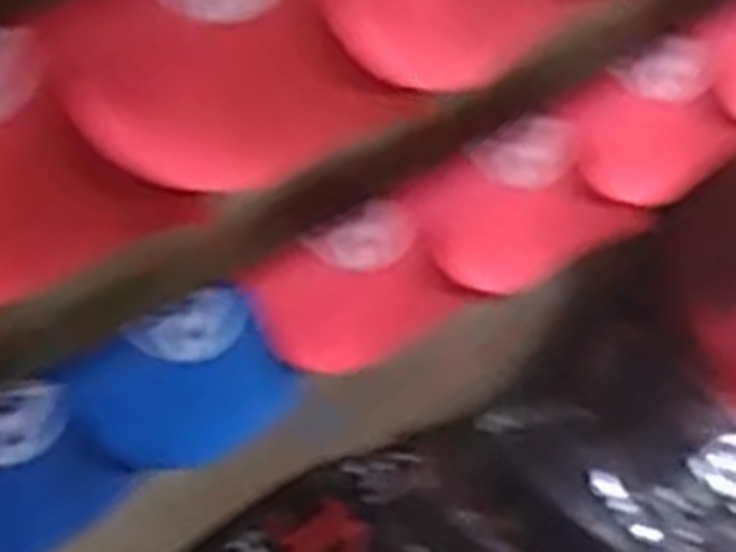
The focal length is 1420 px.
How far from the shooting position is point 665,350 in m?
1.781

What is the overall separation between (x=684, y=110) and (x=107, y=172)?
2.133 ft

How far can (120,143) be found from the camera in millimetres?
769

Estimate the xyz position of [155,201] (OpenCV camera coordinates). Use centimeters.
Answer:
(-12.0, -4.2, 80.0)

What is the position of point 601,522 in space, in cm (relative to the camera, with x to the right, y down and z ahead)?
(26.2, 27.7, 160.6)

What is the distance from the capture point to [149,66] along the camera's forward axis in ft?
2.482

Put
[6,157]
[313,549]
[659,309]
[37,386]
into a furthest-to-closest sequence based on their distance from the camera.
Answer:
1. [659,309]
2. [313,549]
3. [37,386]
4. [6,157]

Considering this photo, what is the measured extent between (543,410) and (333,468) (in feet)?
1.039

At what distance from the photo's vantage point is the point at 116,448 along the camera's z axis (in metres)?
1.015

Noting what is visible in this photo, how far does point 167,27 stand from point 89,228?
0.115 meters

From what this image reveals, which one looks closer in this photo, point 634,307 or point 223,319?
point 223,319

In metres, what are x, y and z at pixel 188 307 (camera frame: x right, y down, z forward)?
(-0.130, 0.023, 1.024)

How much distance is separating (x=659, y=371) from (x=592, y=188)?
23.97 inches

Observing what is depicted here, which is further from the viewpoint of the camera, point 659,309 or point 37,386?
point 659,309

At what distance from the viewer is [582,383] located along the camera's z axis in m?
1.805

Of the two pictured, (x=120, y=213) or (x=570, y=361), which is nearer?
(x=120, y=213)

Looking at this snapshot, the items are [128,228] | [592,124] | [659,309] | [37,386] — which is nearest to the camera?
[128,228]

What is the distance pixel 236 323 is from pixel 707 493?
797 millimetres

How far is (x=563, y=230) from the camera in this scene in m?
1.236

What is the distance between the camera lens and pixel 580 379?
180.4 centimetres

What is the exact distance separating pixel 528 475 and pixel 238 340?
70.3cm

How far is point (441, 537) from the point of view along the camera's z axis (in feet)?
5.173

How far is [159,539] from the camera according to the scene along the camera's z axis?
1481mm
